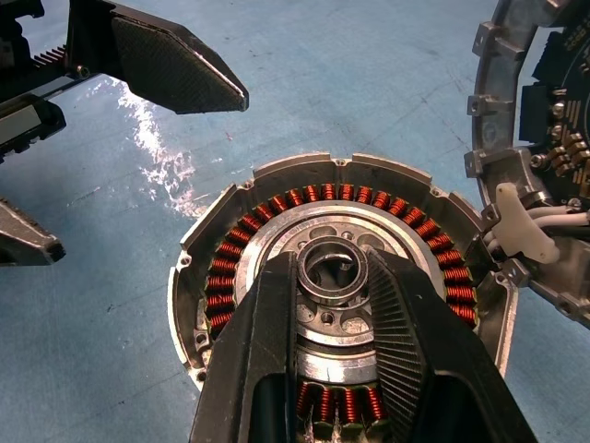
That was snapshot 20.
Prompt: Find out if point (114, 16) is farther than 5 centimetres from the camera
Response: Yes.

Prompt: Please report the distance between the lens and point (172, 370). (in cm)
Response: 12.2

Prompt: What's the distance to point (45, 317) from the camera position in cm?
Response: 13.7

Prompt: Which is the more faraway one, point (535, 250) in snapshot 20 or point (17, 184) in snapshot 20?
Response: point (17, 184) in snapshot 20

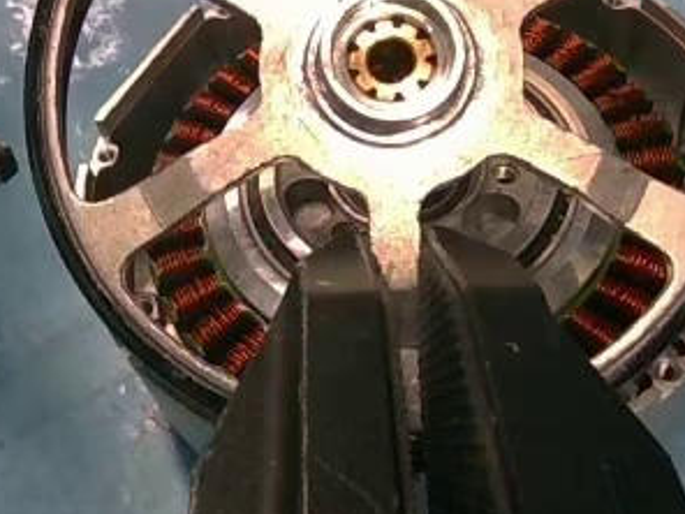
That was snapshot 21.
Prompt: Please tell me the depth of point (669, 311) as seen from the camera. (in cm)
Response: 9.6

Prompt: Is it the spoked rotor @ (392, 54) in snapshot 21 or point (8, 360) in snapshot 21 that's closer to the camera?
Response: spoked rotor @ (392, 54) in snapshot 21

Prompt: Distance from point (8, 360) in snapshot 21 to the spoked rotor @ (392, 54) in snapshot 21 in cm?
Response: 9.7

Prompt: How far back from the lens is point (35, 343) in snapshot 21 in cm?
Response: 16.0

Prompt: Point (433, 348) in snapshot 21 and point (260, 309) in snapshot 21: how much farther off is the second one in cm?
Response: 3.4

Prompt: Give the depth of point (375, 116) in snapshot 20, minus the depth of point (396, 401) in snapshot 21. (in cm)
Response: 13.1

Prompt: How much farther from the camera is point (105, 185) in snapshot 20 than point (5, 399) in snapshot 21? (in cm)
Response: 2.5

